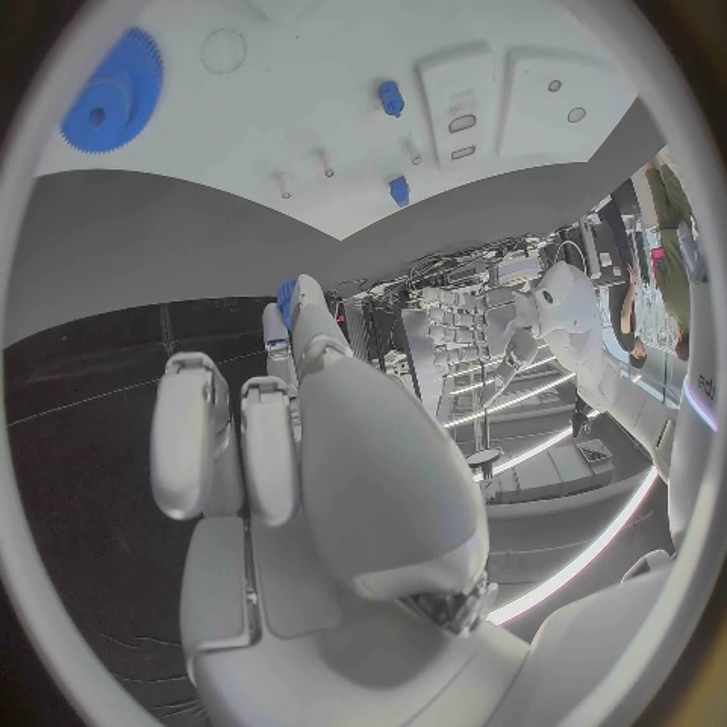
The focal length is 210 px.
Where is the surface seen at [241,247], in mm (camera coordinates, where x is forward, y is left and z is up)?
(228, 151, 122)

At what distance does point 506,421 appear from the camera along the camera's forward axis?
4012 millimetres

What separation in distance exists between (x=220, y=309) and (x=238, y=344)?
0.403 feet

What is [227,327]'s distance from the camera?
64.2cm

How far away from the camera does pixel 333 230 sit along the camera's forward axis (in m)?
0.262

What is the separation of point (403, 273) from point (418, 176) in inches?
18.51

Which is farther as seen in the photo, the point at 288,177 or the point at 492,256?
the point at 492,256

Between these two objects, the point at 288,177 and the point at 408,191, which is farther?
the point at 408,191

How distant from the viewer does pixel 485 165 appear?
162mm

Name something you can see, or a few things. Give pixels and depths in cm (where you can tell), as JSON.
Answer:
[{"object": "board", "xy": [303, 137], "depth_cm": 11.1}, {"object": "toothed blue gear", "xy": [109, 109]}]

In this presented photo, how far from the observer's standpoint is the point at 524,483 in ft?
8.894

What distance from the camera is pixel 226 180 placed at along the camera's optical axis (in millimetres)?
120

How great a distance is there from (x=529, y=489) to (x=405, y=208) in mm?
4215

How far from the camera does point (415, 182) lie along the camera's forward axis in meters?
0.194

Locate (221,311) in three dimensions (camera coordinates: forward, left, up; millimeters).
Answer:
(623, 477, 148)

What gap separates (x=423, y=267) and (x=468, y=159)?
1.515ft

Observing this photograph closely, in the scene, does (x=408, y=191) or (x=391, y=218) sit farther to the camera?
(x=391, y=218)

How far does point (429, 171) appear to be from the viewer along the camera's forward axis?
17.6 centimetres
